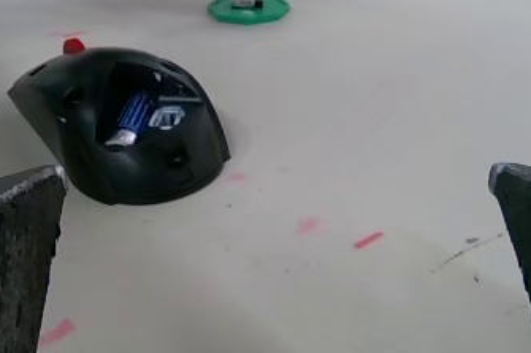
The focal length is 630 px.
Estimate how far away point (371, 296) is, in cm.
17.0
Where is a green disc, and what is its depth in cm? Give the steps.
Location: (230, 8)
Edges: (208, 8), (289, 8)
Span in pixels = 289 - 208 = 81 px
Real span ~ 4.8 cm
Distance from the camera = focal length * real span / span in pixels = 630 * 4.8 / 81 = 37.3 cm
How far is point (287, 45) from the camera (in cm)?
32.8
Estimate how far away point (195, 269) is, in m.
0.182
